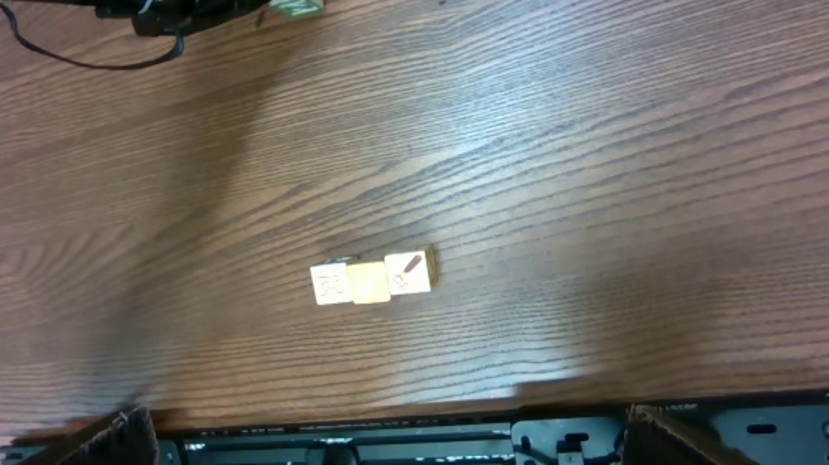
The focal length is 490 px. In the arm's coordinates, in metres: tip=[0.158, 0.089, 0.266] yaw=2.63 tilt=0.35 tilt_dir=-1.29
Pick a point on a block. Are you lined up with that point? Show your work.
Block: pixel (365, 272)
Going straight down, the gripper lands at: (483, 234)
Error right in the image ≈ -0.082 m
Error up in the image ≈ -0.028 m
Image right, in the arm's axes = (cos(yaw), sin(yaw)) = (cos(2.63), sin(2.63)) = (-0.872, 0.490)
Image up, in the arm's axes = (-sin(yaw), cos(yaw)) = (-0.490, -0.872)
Move = error right × image right + error up × image up = -0.082 × (-0.872, 0.490) + (-0.028) × (-0.490, -0.872) = (0.085, -0.016) m
Goal = tip + move = (0.158, 0.089) + (0.085, -0.016) = (0.243, 0.073) m
Distance to move = √(0.085² + (-0.016)²) = 0.086 m
Lined up (within 0.02 m)? 0.086 ≥ 0.02, so no
